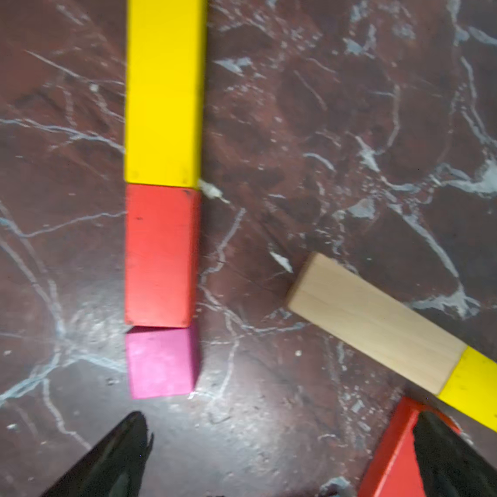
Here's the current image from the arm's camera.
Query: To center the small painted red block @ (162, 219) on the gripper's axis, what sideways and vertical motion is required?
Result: It needs 5.4 cm to the left and 4.3 cm up.
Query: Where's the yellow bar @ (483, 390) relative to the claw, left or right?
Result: The answer is right.
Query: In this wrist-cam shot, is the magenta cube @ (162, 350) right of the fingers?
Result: No.
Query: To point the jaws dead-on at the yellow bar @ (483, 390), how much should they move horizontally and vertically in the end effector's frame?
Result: Aligning the claw with the yellow bar @ (483, 390) in the gripper's own frame takes 10.5 cm to the right and 3.9 cm down.
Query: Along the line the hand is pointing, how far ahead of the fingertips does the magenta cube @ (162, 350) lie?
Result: 4.2 cm or so.
